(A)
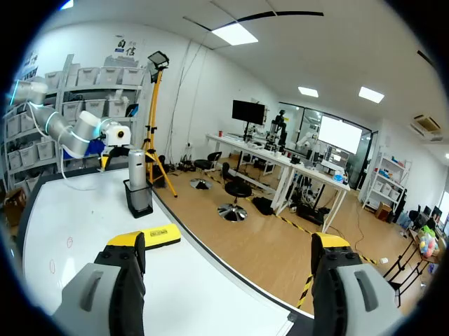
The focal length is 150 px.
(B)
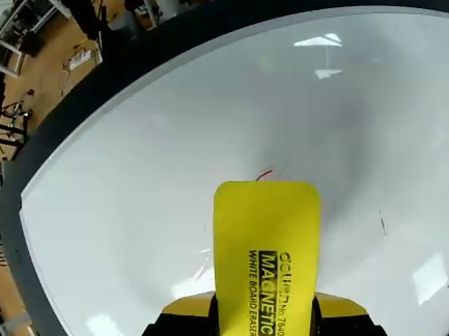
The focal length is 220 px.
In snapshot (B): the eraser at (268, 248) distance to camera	0.08m
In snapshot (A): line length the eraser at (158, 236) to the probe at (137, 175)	0.18m
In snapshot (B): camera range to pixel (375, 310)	0.14m
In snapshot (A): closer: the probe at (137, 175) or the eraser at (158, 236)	The eraser
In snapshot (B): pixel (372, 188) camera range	0.16m
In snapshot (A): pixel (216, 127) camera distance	3.41m
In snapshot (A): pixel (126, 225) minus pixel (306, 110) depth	-4.39m
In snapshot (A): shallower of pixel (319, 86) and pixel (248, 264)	Pixel (248, 264)
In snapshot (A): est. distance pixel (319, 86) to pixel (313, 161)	2.42m
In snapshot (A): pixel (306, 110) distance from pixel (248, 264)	5.52m
